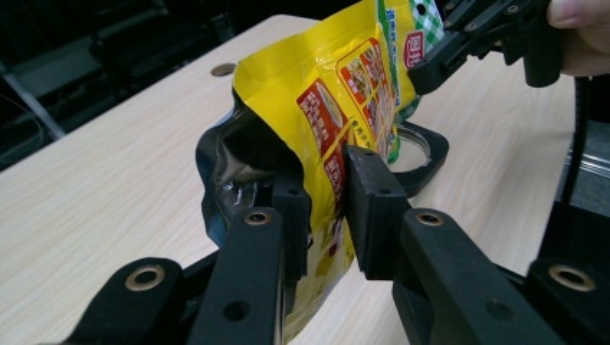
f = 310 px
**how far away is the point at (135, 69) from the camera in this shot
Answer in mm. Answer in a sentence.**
The distance from the camera to the point at (135, 69) is 1076 mm.

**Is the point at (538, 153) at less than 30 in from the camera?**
yes

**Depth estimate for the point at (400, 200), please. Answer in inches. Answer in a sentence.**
The camera is separated from the point at (400, 200) by 3.2 in.

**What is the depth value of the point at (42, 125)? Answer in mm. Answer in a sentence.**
The z-distance from the camera to the point at (42, 125) is 1583 mm.

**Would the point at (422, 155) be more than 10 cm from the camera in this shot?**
yes

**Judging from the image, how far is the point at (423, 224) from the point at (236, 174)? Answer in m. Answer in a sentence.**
Measured in 3D, the distance from the point at (423, 224) to the point at (236, 174) is 0.059 m.

